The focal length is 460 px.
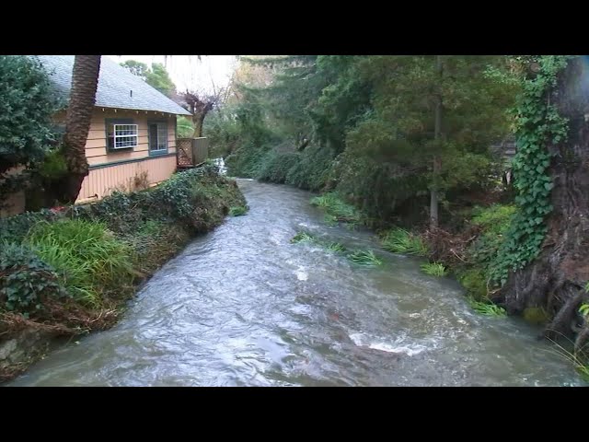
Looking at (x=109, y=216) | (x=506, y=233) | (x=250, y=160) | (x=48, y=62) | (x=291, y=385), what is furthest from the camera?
(x=250, y=160)

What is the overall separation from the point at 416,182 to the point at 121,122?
346 inches

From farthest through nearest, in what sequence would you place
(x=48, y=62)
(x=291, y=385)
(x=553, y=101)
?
(x=48, y=62), (x=553, y=101), (x=291, y=385)

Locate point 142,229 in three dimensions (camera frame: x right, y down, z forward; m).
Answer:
(-3.44, 0.20, 10.41)

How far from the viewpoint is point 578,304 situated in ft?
19.9

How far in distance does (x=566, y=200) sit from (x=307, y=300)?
4317 millimetres

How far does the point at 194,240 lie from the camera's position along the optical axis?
12.4 meters

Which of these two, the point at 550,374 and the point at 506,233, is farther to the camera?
the point at 506,233

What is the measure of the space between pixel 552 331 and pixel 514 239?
5.50 ft

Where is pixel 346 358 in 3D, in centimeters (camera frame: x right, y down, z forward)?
(67, 177, 593)

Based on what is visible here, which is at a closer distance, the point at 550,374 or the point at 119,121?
the point at 550,374

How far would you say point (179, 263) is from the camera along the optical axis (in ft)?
33.6

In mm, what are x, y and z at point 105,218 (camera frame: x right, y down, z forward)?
(-3846, -47, 9383)

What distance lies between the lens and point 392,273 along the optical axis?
9.70 meters

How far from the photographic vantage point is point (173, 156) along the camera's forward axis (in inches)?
722

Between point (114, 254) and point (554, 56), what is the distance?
7.68 meters

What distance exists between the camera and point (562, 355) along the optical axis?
19.4 feet

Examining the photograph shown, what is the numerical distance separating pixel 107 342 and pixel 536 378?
5.51 m

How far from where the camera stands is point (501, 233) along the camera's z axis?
29.0ft

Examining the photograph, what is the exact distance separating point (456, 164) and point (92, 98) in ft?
26.2

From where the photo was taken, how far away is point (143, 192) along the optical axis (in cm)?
1133

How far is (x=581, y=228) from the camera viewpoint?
648 cm

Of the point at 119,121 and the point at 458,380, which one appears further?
the point at 119,121
